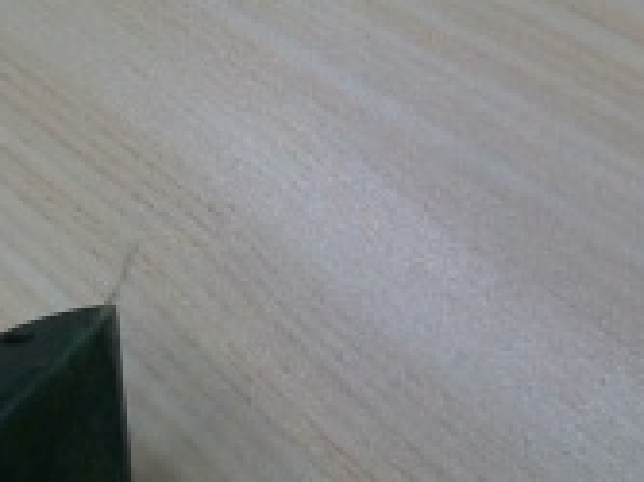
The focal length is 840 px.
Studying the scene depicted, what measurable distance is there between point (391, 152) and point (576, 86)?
0.098 feet

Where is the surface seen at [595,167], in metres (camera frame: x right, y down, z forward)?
(0.039, -0.010, 0.115)

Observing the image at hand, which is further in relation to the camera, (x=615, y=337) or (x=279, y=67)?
(x=279, y=67)

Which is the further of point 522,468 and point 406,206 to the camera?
point 406,206

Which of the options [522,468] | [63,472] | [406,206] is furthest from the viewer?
[406,206]

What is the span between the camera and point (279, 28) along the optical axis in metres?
0.134

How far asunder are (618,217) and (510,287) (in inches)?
0.73

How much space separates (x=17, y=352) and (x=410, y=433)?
4.6 centimetres

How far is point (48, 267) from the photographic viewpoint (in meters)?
0.117

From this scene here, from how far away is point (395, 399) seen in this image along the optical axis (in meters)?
0.102

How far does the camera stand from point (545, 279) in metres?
0.107

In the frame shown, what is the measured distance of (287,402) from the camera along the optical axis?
0.339 ft

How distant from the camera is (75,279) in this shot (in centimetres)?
11.6

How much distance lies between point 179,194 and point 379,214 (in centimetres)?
2.8

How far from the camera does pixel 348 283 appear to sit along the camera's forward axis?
110mm

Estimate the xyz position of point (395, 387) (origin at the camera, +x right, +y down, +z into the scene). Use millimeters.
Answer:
(9, 18, 103)

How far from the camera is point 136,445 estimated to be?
104 millimetres

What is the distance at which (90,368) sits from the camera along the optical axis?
0.259 ft

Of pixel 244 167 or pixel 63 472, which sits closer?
pixel 63 472

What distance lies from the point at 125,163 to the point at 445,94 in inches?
1.86

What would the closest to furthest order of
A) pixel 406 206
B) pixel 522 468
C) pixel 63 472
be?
pixel 63 472 < pixel 522 468 < pixel 406 206

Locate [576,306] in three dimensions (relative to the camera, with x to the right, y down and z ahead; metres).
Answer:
(0.033, 0.008, 0.105)
